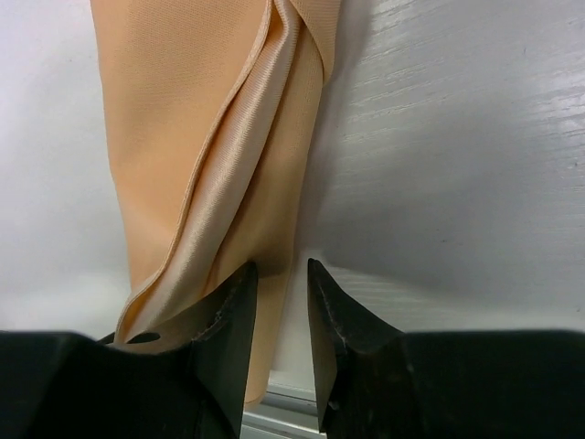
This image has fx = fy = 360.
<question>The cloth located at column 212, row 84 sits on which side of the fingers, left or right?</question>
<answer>left</answer>
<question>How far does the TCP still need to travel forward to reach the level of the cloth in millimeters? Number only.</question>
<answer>27</answer>
